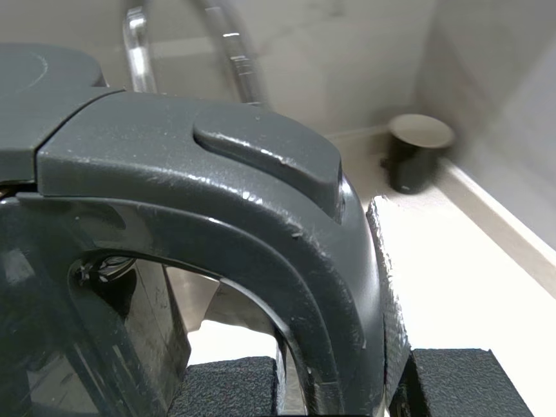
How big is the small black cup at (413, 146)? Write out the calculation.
Physical size: about 12.1 cm
Opposite edges: (393, 188), (429, 116)
Size in the image = sqrt((429 - 393)^2 + (188 - 116)^2) = 80 px
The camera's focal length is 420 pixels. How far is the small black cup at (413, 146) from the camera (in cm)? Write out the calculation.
Distance from the camera = focal length * physical size / size in the image = 420 * 12.1 / 80 = 63.5 cm
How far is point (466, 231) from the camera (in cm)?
61.0
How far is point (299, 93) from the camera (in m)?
0.617
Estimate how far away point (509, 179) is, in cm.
56.3
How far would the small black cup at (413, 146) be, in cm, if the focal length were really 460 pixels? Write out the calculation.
Distance from the camera = focal length * physical size / size in the image = 460 * 12.1 / 80 = 69.6 cm
